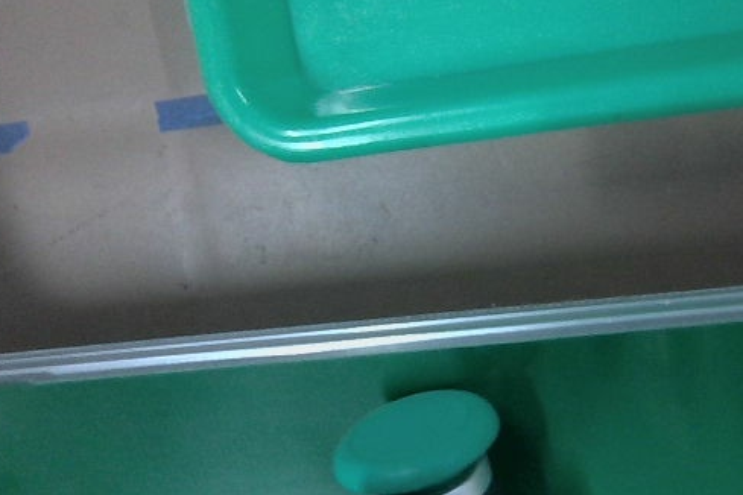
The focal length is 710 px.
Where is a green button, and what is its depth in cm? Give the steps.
Location: (418, 439)
Endpoints: (335, 460), (498, 424)
Size in pixels = sqrt((498 - 335)^2 + (460 - 424)^2) = 167 px
Actual size: about 3.9 cm
Distance = focal length * actual size / size in pixels = 710 * 3.9 / 167 = 16.6 cm
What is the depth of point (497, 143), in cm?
22.4
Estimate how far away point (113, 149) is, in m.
0.246
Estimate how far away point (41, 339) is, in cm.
27.4
